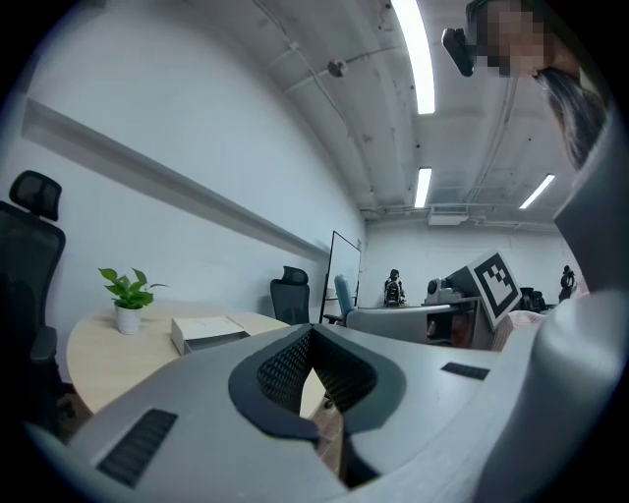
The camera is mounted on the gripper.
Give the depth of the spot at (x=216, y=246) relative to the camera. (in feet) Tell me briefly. Approximately 3.3 feet.
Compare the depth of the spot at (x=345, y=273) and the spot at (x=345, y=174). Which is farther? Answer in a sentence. I'd go with the spot at (x=345, y=174).
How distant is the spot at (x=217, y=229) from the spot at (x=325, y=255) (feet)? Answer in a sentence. It comes to 5.6 feet.
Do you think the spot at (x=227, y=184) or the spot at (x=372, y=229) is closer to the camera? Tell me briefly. The spot at (x=227, y=184), I think.
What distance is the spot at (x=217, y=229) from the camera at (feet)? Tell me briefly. Maybe 3.3 feet.
